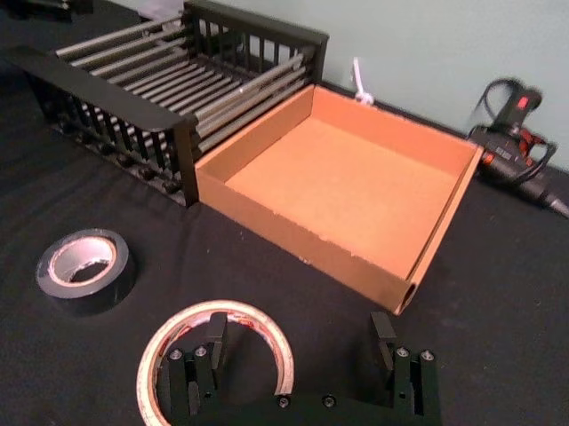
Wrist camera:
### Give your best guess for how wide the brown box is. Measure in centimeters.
around 20.0 cm

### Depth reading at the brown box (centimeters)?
around 34.9 cm

